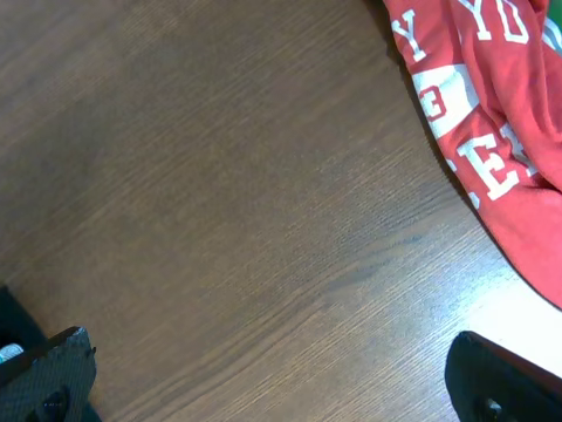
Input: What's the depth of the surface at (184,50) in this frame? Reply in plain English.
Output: 33.4 centimetres or so.
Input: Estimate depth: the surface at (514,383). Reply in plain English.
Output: About 7.2 centimetres.
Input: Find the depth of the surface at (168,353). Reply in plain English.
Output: That's 31.6 centimetres.
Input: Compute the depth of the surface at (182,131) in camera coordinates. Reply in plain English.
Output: Maybe 32.9 centimetres.
